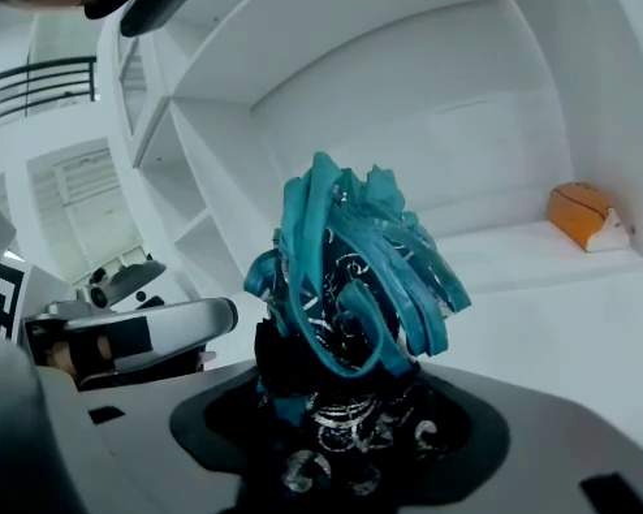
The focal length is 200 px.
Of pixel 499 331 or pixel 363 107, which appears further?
pixel 363 107

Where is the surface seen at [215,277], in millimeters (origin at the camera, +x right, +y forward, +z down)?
(-364, 630, 70)

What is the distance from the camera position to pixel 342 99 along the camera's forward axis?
388mm

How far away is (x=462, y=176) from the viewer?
34.6 cm

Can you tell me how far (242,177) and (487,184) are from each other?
1.814 ft

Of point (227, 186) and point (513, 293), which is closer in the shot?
point (513, 293)

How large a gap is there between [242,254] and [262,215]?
0.379 feet

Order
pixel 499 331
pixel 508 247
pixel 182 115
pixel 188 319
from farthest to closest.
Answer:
pixel 182 115
pixel 508 247
pixel 499 331
pixel 188 319

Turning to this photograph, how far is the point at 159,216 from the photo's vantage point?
1.677ft

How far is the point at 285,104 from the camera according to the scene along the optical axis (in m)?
0.449

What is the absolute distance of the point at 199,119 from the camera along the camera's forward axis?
349 mm

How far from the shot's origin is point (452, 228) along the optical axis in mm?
389

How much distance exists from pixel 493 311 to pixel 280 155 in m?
0.593

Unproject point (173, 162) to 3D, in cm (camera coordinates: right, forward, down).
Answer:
(-48.4, 52.6, -30.9)

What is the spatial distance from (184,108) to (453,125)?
56.8cm

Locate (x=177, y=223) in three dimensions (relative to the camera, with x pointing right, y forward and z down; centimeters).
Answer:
(-46.1, 55.3, -10.9)

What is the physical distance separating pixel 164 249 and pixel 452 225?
1651mm

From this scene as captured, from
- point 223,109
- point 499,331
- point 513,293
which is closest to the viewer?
point 499,331

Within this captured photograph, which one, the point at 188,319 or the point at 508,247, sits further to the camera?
the point at 508,247

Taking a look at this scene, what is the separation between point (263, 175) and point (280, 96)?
222mm

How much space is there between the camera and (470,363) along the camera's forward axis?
0.154 m

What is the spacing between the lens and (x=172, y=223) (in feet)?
1.768

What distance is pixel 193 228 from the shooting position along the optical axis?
435 mm
